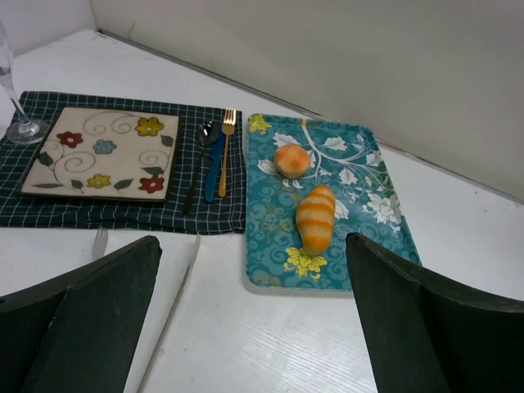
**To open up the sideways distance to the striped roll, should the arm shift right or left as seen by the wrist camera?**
left

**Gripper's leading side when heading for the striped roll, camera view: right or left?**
right

